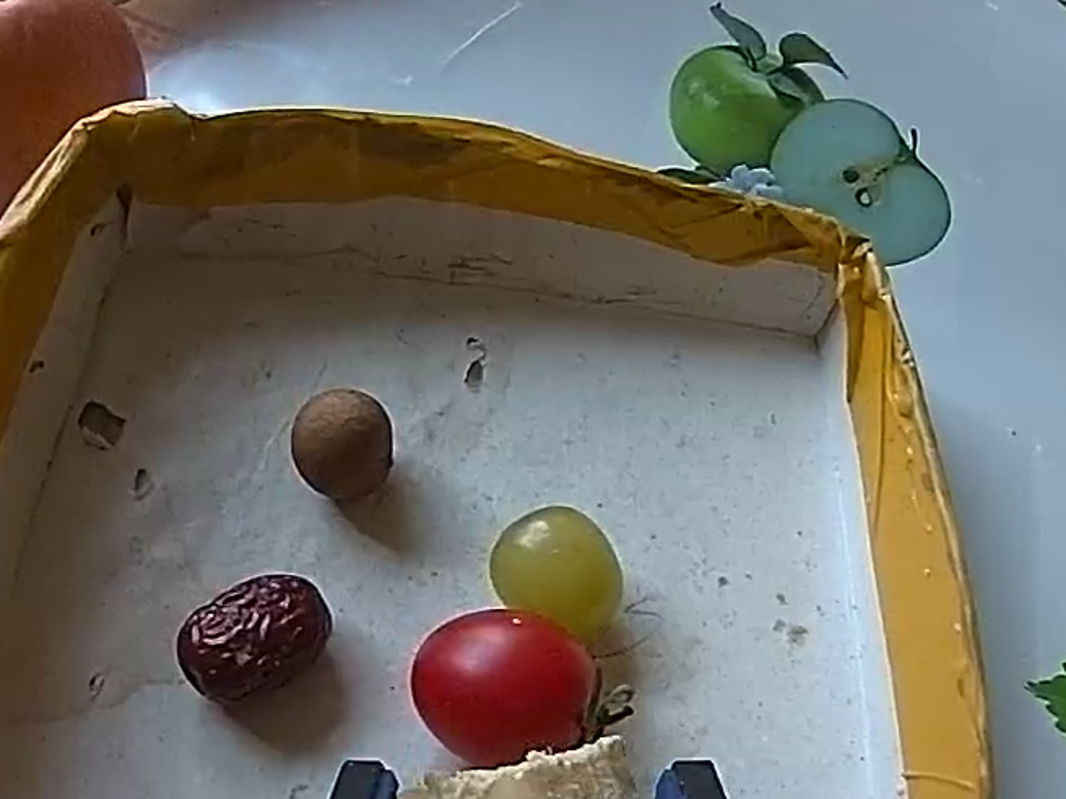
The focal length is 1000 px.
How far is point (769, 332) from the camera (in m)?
0.247
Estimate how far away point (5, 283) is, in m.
0.171
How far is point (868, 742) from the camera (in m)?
0.200
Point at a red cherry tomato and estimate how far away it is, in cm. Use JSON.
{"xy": [502, 687], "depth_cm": 17.2}
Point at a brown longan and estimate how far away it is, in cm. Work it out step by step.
Pixel: (343, 444)
Edges: (342, 388), (342, 505)
Apparent span = 505 - 388 = 117 px
Actual span ≈ 2.4 cm
Distance from the camera = focal length * actual span / apparent span = 1000 * 2.4 / 117 = 20.5 cm
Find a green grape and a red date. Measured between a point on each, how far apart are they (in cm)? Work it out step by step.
Green grape: pixel (554, 565), depth ≈ 19.0 cm
Red date: pixel (254, 639), depth ≈ 17.7 cm
Difference in the image plane ≈ 5.6 cm
Depth difference = 19.0 - 17.7 = 1.3 cm
Straight-line distance = sqrt(difference in the image plane^2 + depth difference^2) = sqrt(5.6^2 + 1.3^2) = 5.7 cm
